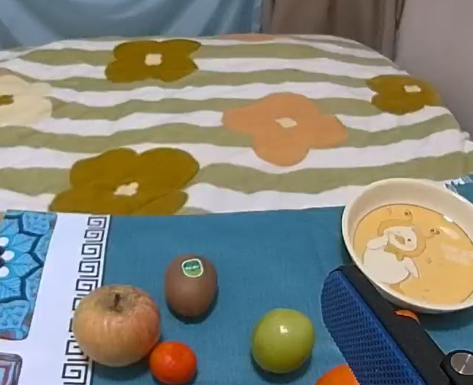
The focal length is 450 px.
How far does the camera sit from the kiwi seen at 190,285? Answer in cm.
Seen from the camera, the kiwi seen at 190,285 lies at a depth of 40.5 centimeters.
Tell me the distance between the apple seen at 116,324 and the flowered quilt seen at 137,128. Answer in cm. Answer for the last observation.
The straight-line distance between the apple seen at 116,324 and the flowered quilt seen at 137,128 is 72.1 centimeters.
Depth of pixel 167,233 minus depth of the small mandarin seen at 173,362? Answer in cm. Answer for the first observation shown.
Depth-wise, pixel 167,233 exceeds the small mandarin seen at 173,362 by 15.8 centimeters.
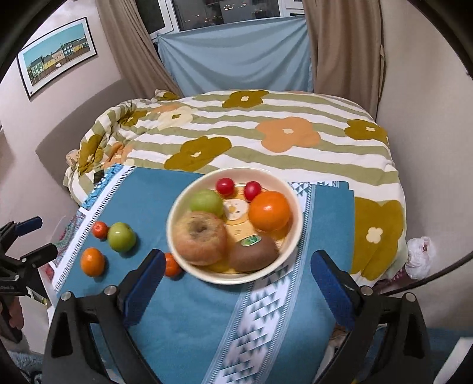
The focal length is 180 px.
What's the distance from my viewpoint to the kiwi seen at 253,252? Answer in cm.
The range from the camera to the kiwi seen at 253,252 is 20.8 centimeters.
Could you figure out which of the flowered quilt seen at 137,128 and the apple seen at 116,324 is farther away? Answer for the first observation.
Between the apple seen at 116,324 and the flowered quilt seen at 137,128, the one that lies farther from the camera is the flowered quilt.
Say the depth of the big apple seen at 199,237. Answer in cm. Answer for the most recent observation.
The big apple seen at 199,237 appears at a camera distance of 20.5 centimeters.
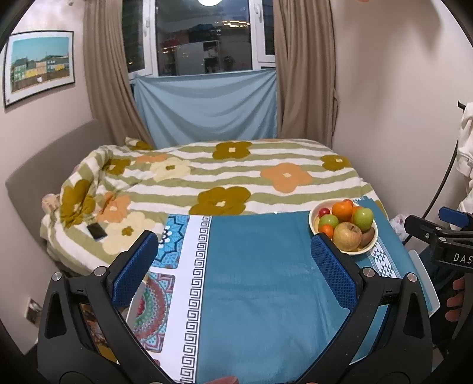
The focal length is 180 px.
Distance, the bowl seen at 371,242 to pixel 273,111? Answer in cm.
A string stretched from the bowl seen at 371,242 to pixel 273,111 would measure 149.6 centimeters.
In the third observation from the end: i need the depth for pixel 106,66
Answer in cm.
The range from the camera to pixel 106,66 is 122.0 centimeters.
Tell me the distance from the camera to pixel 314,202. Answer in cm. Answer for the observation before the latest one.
The scene depth at pixel 314,202 is 28.2 centimeters.
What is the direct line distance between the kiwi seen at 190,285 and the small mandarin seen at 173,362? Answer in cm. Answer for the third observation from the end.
Straight-line distance, the kiwi seen at 190,285 to the small mandarin seen at 173,362: 7.9 centimeters.
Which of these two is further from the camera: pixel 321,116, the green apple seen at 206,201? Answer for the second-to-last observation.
Of pixel 321,116 and the green apple seen at 206,201, the more remote from the camera is pixel 321,116.
